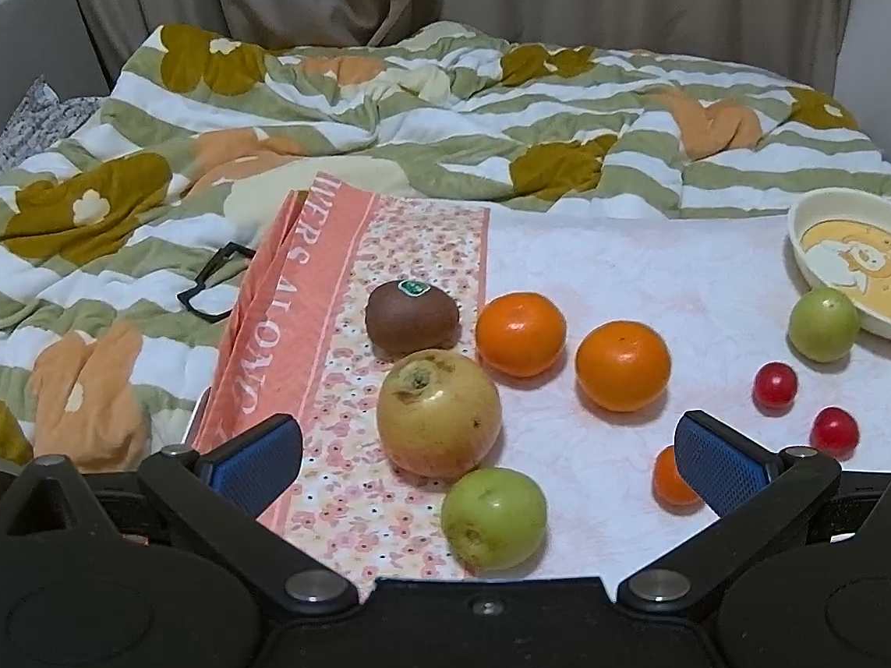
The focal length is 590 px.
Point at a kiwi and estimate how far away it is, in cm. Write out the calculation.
Pixel: (411, 318)
Edges: (366, 327), (458, 306)
Apparent span = √((458 − 366)² + (327 − 306)²) = 94 px
Actual span ≈ 6.4 cm
Distance from the camera = focal length × actual span / apparent span = 590 × 6.4 / 94 = 40.2 cm
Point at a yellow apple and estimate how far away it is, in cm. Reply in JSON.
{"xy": [439, 415], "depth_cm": 29.9}
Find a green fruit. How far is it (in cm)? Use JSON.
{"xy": [493, 517], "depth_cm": 26.4}
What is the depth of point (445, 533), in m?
0.276
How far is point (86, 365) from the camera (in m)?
0.631
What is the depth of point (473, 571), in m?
0.284
